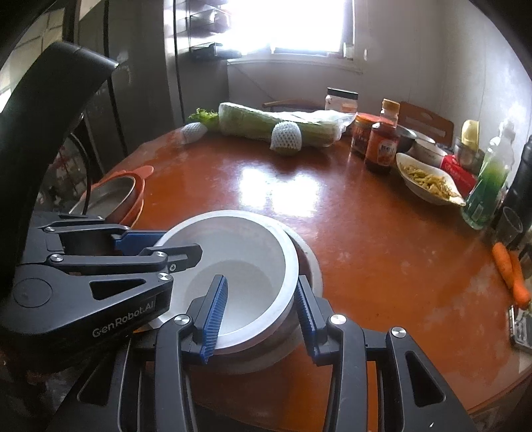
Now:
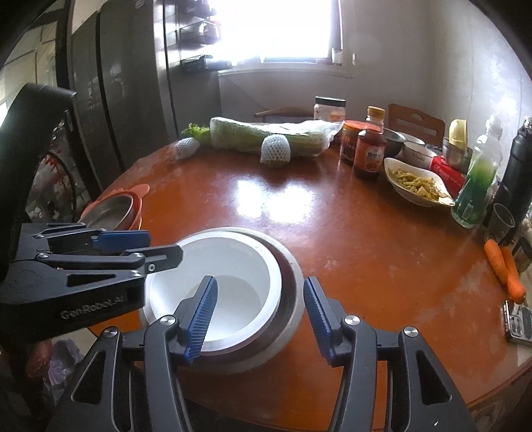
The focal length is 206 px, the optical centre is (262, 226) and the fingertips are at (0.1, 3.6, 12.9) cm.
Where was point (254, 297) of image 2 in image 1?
[266, 287]
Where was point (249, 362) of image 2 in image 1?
[260, 361]
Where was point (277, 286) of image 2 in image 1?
[292, 275]
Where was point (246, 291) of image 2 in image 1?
[256, 282]
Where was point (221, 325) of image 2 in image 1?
[229, 320]
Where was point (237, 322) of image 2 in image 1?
[245, 315]
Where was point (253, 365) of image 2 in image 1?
[265, 364]
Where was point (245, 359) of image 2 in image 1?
[255, 359]
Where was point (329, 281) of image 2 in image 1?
[341, 274]
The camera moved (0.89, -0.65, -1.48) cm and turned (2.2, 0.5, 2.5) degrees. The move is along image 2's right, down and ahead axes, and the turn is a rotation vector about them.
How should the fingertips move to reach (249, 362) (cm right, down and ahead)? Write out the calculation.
Same point in image 1: (260, 361)
Lens distortion: too large to triangulate
Estimated depth ≈ 11.3 cm
Right of the camera ≈ -0.9 cm
Down from the camera ≈ 8.8 cm
Offset = (right, down, depth) - fingertips = (-0.9, 8.8, 11.3) - (0.1, 3.6, 12.9) = (-1.0, 5.2, -1.6) cm
Between the fingers? no
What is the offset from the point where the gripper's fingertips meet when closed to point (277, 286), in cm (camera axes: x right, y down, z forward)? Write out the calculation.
Same point in image 1: (292, 275)
Lens distortion: small
Corrected for the turn = (292, 275) rotated by (-2.2, -0.5, -2.5) degrees = (293, 282)
Disparity in x = 293 - 277 = 16 px
Pixels from centre = 293 - 262 = 31 px
Depth = (focal length * move right - pixels from centre * move ahead) / disparity = (206 * 0.89 - 31 * (-1.48)) / 16 = (183.34 - (-45.88)) / 16 = 229.22 / 16 = 14.3 cm
Right of the camera = (x - centre x) * depth / focal length = (277 - 262) * 14.3 / 206 = 1.0 cm
Down from the camera = (y - centre y) * depth / focal length = (286 - 226) * 14.3 / 206 = 4.2 cm
Offset = (right, down, depth) - fingertips = (1.0, 4.2, 14.3) - (0.1, 3.6, 12.9) = (0.9, 0.6, 1.4) cm
Between the fingers? maybe
